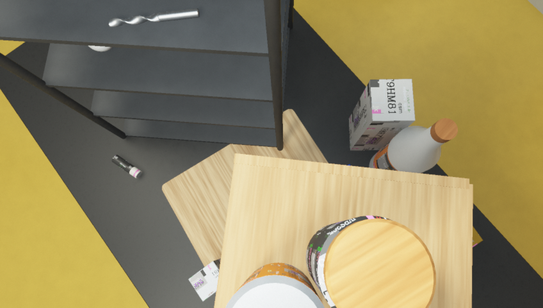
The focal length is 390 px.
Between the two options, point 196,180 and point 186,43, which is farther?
point 196,180

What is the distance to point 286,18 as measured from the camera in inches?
28.30

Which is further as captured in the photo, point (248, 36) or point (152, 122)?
point (152, 122)

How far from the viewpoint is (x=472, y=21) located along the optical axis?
5.415 ft

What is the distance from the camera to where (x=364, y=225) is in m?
0.203

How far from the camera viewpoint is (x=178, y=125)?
2.727 feet

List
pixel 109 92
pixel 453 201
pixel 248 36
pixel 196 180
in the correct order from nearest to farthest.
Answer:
pixel 453 201
pixel 248 36
pixel 109 92
pixel 196 180

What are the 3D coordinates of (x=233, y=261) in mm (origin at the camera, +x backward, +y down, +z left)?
(-350, 97, 34)

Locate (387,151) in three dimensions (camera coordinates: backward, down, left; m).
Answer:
(-0.665, -0.005, -0.199)

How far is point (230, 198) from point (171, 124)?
513 millimetres

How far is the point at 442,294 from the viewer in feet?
1.110

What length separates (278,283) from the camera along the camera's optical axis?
0.228 metres

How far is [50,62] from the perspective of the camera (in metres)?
0.561

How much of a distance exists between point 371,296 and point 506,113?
165.4cm

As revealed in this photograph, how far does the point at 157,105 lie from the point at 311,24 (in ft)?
3.785

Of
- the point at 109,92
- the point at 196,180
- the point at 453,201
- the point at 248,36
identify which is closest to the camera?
the point at 453,201

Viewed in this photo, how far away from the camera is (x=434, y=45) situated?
1.634 m

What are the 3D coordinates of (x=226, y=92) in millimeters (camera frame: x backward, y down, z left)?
(-542, -87, 62)

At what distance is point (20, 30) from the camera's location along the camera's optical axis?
0.414 metres

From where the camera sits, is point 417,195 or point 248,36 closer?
point 417,195

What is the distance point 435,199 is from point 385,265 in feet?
0.600

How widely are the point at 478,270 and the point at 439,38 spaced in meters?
1.176

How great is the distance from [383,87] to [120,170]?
0.560 meters
